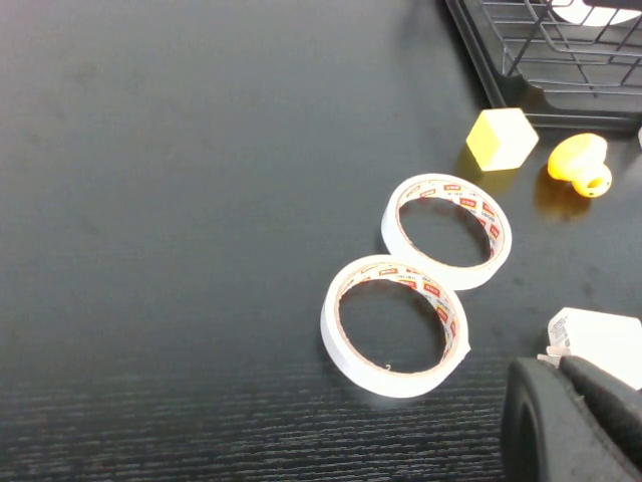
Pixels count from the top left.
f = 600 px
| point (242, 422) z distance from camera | 34.4 centimeters |
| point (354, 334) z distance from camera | 39.0 centimeters |
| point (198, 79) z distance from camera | 50.6 centimeters |
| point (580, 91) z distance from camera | 55.4 centimeters |
